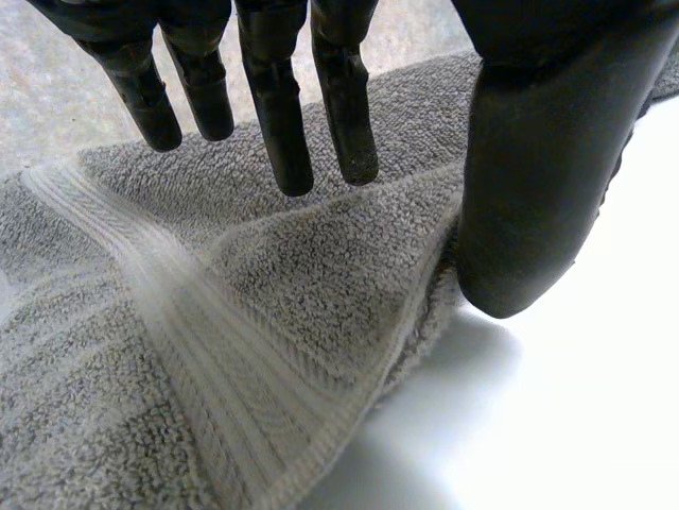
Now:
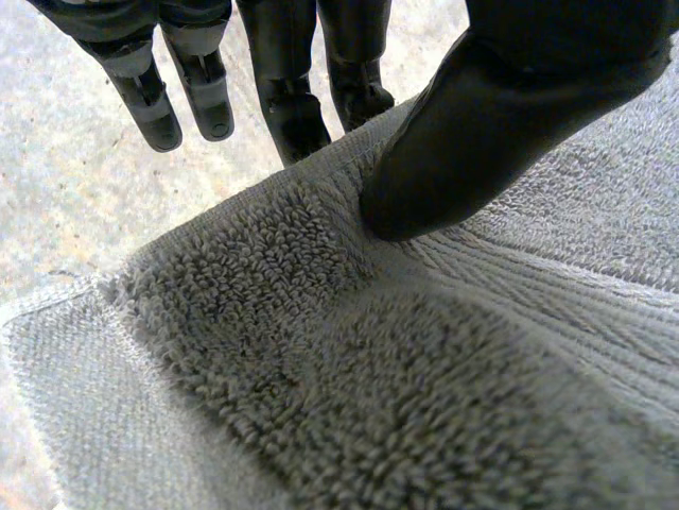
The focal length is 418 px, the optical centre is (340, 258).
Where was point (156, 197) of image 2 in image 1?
out of view
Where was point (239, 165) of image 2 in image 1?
[45, 59]
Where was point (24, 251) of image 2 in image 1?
out of view
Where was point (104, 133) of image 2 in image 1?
out of view
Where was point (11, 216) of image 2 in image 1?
out of view
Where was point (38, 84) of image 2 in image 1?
out of view
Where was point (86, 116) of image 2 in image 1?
out of view
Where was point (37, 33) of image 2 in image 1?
out of view
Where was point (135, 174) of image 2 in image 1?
out of view
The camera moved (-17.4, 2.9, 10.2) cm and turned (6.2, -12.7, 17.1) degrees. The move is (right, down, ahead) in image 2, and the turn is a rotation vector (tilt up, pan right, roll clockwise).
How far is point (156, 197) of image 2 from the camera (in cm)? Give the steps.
In image 1: out of view, so can't triangulate
Estimated depth ≈ 48.0 cm
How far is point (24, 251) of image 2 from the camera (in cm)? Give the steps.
In image 1: out of view, so can't triangulate
Estimated depth ≈ 42.2 cm
